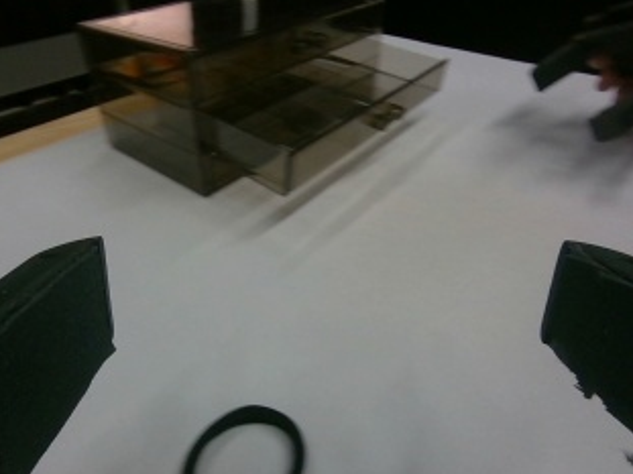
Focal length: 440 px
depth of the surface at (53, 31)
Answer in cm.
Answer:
164.9 centimetres.
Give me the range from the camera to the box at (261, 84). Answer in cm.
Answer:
32.7 centimetres from the camera.
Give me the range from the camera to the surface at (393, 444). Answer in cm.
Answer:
Somewhere near 19.0 centimetres.
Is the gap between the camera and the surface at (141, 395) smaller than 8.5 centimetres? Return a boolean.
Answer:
False
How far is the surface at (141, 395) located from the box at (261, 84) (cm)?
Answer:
My estimate is 23.0 centimetres.
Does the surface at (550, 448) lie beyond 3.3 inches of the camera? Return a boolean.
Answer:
True
